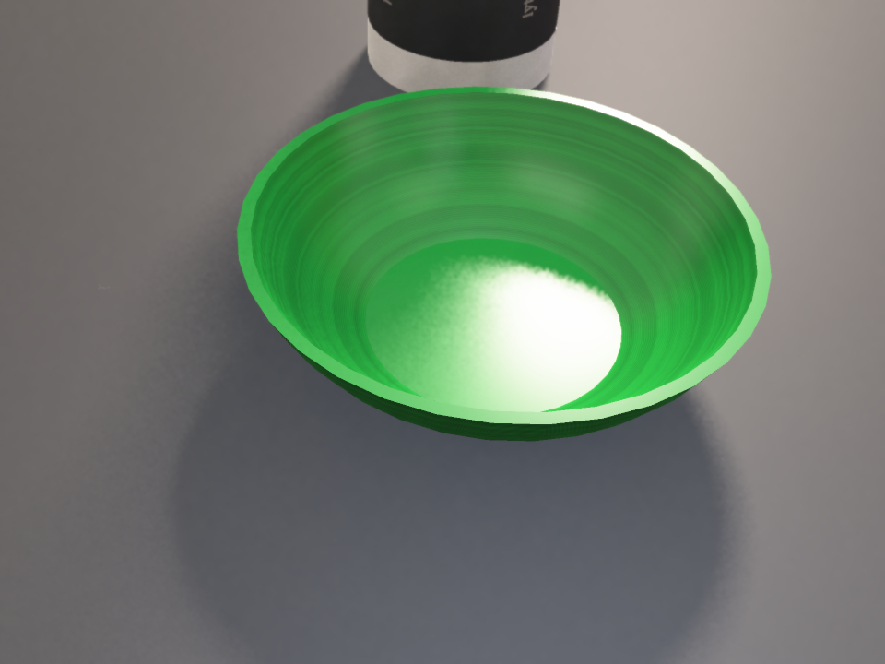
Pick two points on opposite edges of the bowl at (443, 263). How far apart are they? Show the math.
True span ≈ 11.7 cm
Opposite edges: (241, 263), (769, 263)
Apparent span = 769 - 241 = 528 px
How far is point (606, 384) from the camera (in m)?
0.233
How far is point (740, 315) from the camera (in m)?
0.213
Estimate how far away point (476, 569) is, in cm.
20.2
